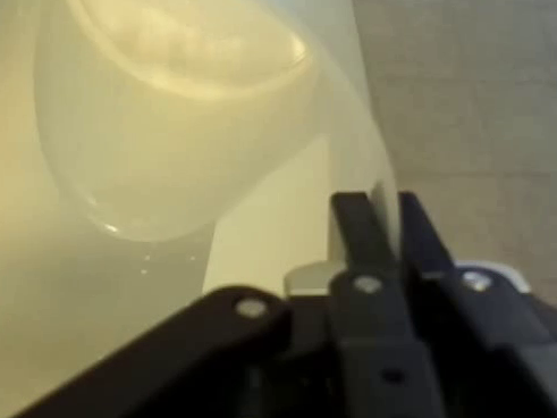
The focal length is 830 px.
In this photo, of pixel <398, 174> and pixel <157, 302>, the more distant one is pixel <398, 174>.
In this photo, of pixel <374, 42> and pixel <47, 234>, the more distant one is pixel <374, 42>.
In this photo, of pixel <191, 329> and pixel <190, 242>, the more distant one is pixel <190, 242>.
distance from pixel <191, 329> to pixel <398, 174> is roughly 1514 millimeters
